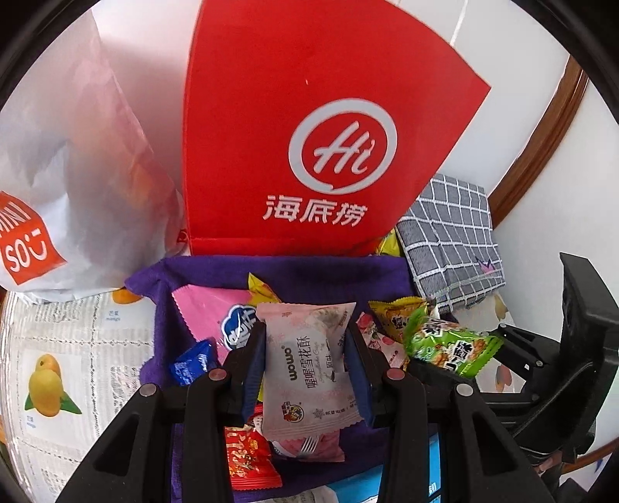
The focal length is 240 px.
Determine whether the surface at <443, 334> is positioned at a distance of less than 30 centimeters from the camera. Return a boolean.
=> true
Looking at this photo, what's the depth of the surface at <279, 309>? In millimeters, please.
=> 115
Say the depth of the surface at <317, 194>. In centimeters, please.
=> 18.7
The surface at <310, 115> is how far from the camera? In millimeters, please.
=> 125
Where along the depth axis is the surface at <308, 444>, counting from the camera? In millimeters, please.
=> 124
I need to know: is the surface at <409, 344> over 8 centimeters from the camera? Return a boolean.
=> true
